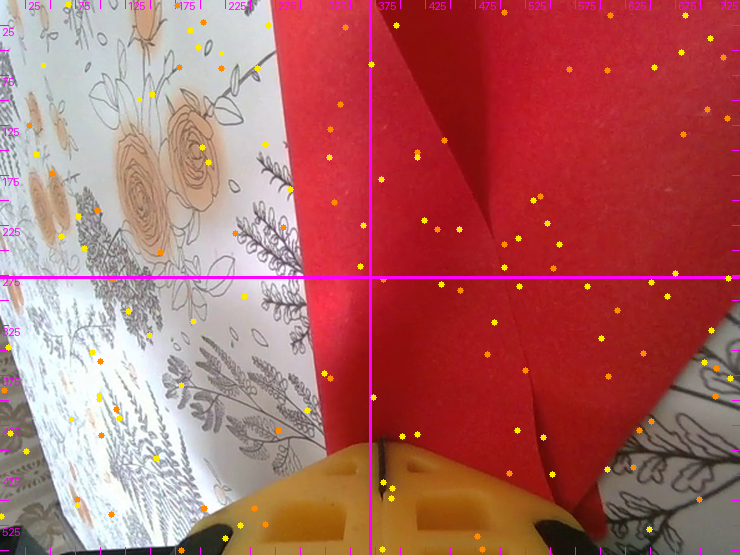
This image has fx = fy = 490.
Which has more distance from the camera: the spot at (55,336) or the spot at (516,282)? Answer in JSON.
{"answer": "spot at (55,336)"}

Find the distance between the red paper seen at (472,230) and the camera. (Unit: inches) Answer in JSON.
{"answer_in": 2.7}

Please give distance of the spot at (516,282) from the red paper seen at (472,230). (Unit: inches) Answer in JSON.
{"answer_in": 0.4}

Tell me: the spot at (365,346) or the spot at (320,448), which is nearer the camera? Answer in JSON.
{"answer": "spot at (365,346)"}

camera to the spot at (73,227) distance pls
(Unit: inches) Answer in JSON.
{"answer_in": 8.8}

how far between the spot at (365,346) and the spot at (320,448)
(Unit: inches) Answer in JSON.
{"answer_in": 1.5}

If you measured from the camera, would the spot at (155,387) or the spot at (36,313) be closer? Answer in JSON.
{"answer": "spot at (155,387)"}

